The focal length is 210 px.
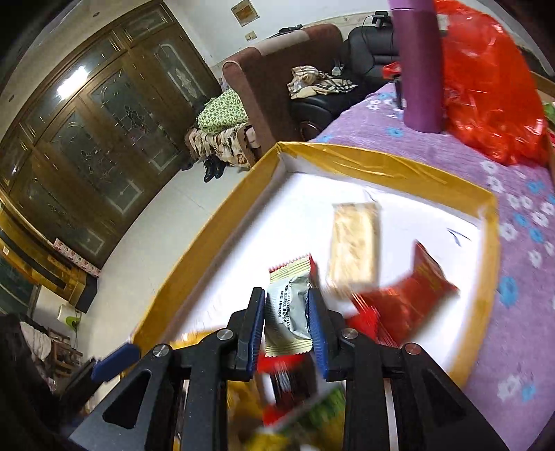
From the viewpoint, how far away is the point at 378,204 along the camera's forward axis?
0.599ft

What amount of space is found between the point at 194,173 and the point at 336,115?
6.060 feet

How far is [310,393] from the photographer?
0.111m

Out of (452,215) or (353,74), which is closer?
(452,215)

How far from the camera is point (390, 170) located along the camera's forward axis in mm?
168

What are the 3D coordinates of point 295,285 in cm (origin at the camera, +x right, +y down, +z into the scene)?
(0.7, 2.5, 11.3)

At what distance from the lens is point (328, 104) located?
0.937m

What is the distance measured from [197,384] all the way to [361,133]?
31.0 cm

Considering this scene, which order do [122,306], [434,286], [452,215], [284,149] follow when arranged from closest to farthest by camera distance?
1. [434,286]
2. [452,215]
3. [284,149]
4. [122,306]

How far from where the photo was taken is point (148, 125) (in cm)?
202.7

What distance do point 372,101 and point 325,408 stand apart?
16.34 inches

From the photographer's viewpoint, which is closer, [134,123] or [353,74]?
[353,74]

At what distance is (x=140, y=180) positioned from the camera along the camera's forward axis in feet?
7.459

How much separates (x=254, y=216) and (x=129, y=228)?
2.966 m

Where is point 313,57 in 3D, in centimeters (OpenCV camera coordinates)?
(19.7, -116.3, 98.9)

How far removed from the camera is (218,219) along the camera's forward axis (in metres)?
0.198

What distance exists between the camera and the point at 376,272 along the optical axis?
0.150 metres

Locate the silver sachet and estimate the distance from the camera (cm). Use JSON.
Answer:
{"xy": [289, 309], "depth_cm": 10.9}
